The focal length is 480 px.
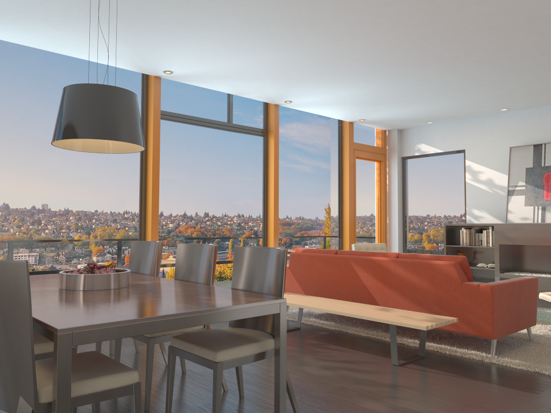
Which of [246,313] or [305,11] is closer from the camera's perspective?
[246,313]

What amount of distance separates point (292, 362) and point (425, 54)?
154 inches

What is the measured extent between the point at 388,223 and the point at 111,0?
7312mm

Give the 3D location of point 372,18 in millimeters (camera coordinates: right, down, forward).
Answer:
(954, -1811, 4685)

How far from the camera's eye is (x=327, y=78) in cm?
661

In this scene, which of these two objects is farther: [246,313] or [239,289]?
[239,289]

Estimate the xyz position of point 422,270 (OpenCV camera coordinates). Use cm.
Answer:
(131, 60, 425)

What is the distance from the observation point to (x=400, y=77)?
6.53 m

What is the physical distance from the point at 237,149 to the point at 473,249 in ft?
15.3

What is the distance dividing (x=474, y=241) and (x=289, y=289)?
425 centimetres

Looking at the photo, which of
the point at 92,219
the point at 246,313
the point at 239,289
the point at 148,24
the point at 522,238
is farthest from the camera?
the point at 522,238

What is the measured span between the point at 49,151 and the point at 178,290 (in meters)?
3.80

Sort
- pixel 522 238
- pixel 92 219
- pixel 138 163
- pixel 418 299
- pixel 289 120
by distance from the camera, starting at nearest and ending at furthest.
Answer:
1. pixel 418 299
2. pixel 92 219
3. pixel 138 163
4. pixel 522 238
5. pixel 289 120

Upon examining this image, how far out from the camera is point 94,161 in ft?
20.1

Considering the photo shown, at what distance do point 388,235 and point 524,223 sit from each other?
298 centimetres

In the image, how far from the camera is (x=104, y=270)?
9.85ft

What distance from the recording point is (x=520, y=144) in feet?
27.3

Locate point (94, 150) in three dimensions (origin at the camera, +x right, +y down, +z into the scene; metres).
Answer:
(-1.25, -0.36, 3.31)

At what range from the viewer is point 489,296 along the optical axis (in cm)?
383

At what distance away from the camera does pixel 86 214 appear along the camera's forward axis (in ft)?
19.8

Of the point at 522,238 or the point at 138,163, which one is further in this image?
the point at 522,238

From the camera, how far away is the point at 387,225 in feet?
33.4

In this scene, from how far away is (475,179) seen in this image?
8866mm
